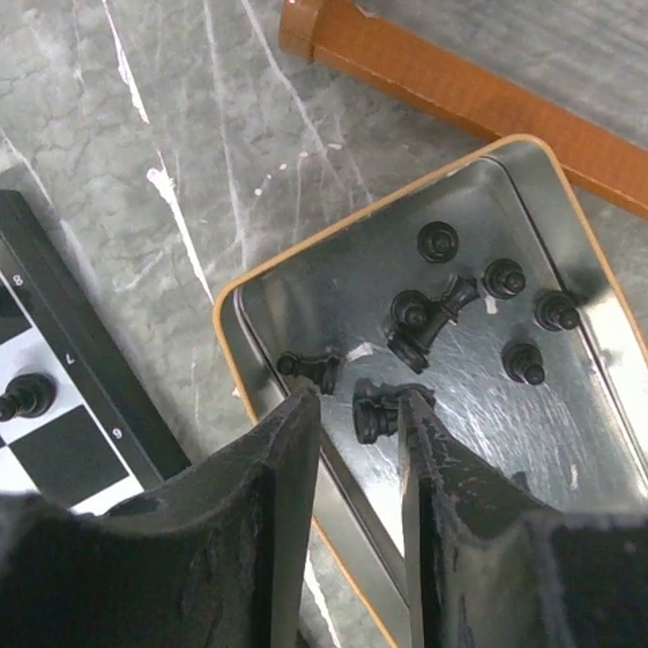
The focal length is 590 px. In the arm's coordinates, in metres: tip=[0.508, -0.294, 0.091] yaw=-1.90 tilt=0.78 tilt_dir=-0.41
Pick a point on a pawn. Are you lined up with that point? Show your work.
Pawn: pixel (31, 390)
Where the gripper would land if lowered vertically: (350, 351)
Offset right in the picture ≈ -0.112 m
Offset up in the picture ≈ -0.012 m
Picture right, in the arm's axes = (cos(yaw), sin(yaw)) = (cos(-1.90), sin(-1.90)) = (-0.323, -0.946)
Picture up, in the arm's axes = (-sin(yaw), cos(yaw)) = (0.946, -0.323)
Move = offset right × picture right + offset up × picture up = -0.112 × (-0.323, -0.946) + (-0.012) × (0.946, -0.323) = (0.025, 0.110) m
New position = tip + move = (0.508, -0.294) + (0.025, 0.110) = (0.533, -0.184) m
Distance to move = √(0.025² + 0.110²) = 0.113 m
Lined up (within 0.02 m)? 0.113 ≥ 0.02, so no
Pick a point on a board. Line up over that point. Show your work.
Board: pixel (91, 452)
Where the gripper would land if lowered vertically: (350, 351)
Offset right in the picture ≈ -0.095 m
Offset up in the picture ≈ -0.037 m
Picture right, in the arm's axes = (cos(yaw), sin(yaw)) = (cos(-1.90), sin(-1.90)) = (-0.323, -0.946)
Picture up, in the arm's axes = (-sin(yaw), cos(yaw)) = (0.946, -0.323)
Move = offset right × picture right + offset up × picture up = -0.095 × (-0.323, -0.946) + (-0.037) × (0.946, -0.323) = (-0.004, 0.102) m
New position = tip + move = (0.508, -0.294) + (-0.004, 0.102) = (0.504, -0.192) m
Distance to move = √((-0.004)² + 0.102²) = 0.102 m
Lined up before moving (within 0.02 m)? 0.102 ≥ 0.02, so no
